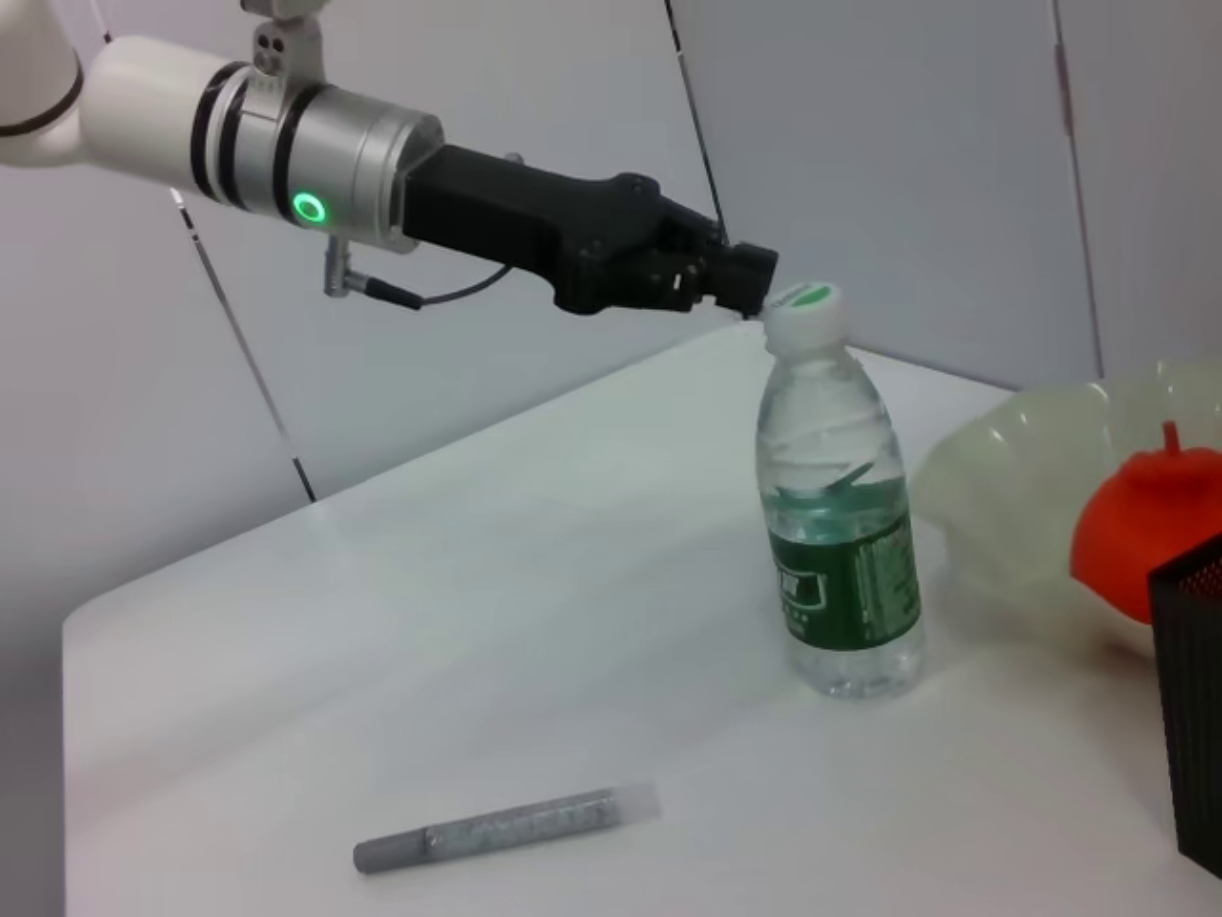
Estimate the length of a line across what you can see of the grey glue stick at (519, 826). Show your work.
Real span ≈ 12.9 cm
Edge pixels: (354, 861), (655, 799)
Span in the image = √((655 − 354)² + (861 − 799)²) = 307 px
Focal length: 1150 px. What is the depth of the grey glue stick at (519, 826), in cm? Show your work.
Distance = focal length × real span / span in the image = 1150 × 12.9 / 307 = 48.3 cm
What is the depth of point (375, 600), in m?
0.719
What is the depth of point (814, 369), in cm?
46.0
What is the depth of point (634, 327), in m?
0.985
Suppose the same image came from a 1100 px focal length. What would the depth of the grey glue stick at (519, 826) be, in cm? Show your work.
Distance = focal length × real span / span in the image = 1100 × 12.9 / 307 = 46.2 cm
